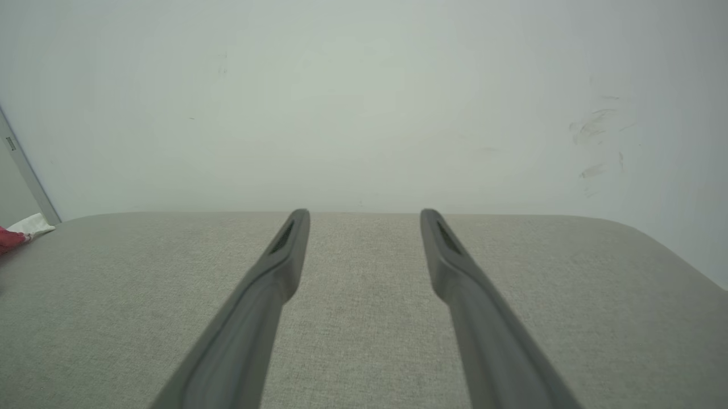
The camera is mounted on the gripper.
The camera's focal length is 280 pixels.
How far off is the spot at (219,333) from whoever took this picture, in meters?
~0.062 meters.
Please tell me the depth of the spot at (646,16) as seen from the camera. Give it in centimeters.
~43.6 centimeters.
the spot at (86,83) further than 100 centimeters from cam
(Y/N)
N.
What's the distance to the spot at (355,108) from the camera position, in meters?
~0.565 meters.
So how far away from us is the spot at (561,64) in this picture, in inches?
~19.1 inches.
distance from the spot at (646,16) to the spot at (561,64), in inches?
~5.9 inches.
